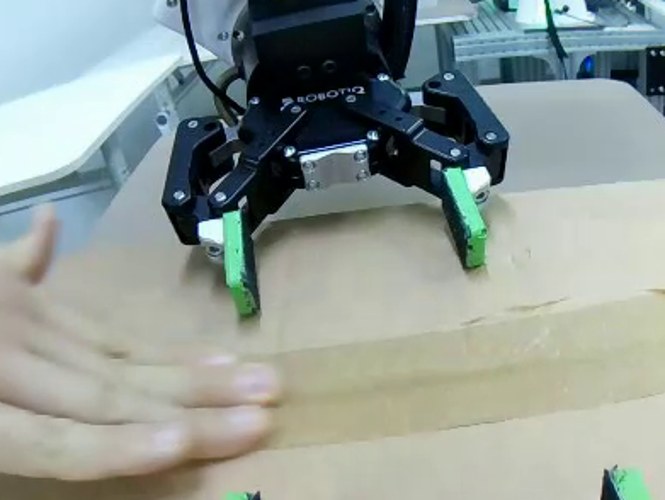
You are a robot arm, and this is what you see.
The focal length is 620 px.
Q: Looking at this photo, is the spot at pixel (392, 332) or the spot at pixel (210, 485) farther from where the picture was taken? Tell me briefly.
A: The spot at pixel (392, 332) is the farther one.
Q: Estimate the real-world distance between the spot at pixel (14, 337) and the tape at (551, 351). Measure in centimetres. Tell me briefly.
A: roughly 17.2 centimetres
Q: Would you say the spot at pixel (295, 14) or the tape at (551, 351) is farther from the camera? Tell me briefly.
A: I'd go with the spot at pixel (295, 14).
Q: Give the depth of the spot at pixel (14, 337) relative to the camera. Measure in centimetres. Tell me briefly.
A: Around 16.8 centimetres.
